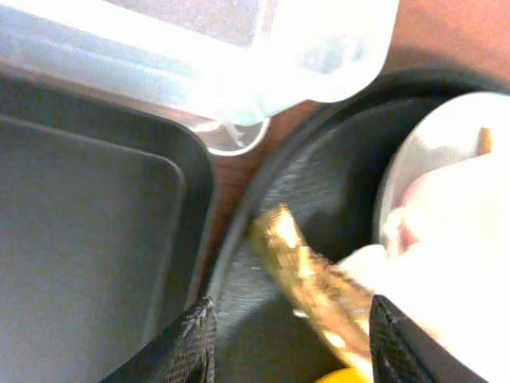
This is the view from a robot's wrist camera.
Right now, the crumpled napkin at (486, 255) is 13 centimeters from the gripper tips.
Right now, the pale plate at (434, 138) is 19 centimeters from the gripper tips.
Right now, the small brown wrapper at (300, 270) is 6 centimeters from the gripper tips.
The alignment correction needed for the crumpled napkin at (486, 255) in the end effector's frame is 10 centimeters right and 3 centimeters down.
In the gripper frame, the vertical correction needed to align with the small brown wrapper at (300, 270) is 3 centimeters down.
